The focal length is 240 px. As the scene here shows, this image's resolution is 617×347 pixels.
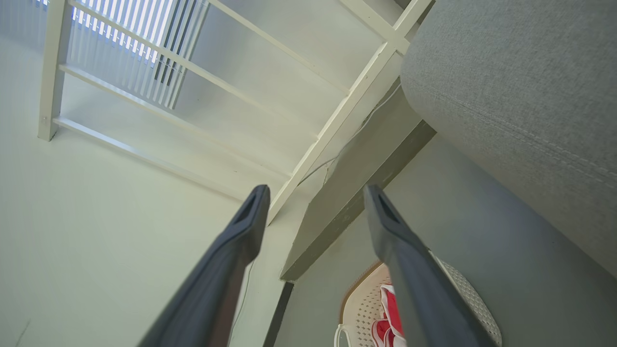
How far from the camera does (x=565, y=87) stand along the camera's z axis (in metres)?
0.161

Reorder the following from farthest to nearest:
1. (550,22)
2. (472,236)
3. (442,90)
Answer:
1. (472,236)
2. (442,90)
3. (550,22)

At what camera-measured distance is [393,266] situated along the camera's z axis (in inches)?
3.10

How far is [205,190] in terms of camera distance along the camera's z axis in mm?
984

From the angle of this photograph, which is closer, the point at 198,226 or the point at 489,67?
the point at 489,67

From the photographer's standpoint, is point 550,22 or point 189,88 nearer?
point 550,22

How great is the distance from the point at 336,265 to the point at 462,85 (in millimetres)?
754

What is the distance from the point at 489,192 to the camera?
0.503m

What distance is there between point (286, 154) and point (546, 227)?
93.0 centimetres

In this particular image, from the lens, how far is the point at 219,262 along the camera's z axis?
0.071 meters

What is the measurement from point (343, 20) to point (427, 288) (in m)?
1.026

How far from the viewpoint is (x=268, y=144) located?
112.7 cm

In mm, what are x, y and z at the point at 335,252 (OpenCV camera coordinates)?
(107, 307, 913)

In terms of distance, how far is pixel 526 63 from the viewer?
193mm

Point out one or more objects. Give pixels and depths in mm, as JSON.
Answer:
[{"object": "basket", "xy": [359, 308], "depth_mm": 553}]

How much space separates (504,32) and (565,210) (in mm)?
174

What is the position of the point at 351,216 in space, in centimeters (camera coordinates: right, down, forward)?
(16.2, 16.3, 88.9)

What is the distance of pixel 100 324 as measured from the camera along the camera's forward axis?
78.4 centimetres
